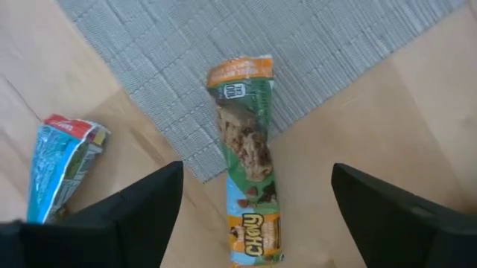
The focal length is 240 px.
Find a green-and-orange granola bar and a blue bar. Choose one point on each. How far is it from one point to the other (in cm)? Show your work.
Green-and-orange granola bar: at (246, 149), depth: about 12.3 cm
Blue bar: at (60, 167), depth: about 13.4 cm
Offset in the image plane: about 10.5 cm
Depth offset = 13.4 - 12.3 = 1.1 cm
Total distance = sqrt(offset in the image plane^2 + depth offset^2) = sqrt(10.5^2 + 1.1^2) = 10.6 cm
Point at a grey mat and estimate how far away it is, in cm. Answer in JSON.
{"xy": [299, 60], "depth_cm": 13.6}
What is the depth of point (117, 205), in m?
0.07
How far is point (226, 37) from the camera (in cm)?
13.7
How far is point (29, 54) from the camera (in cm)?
14.5
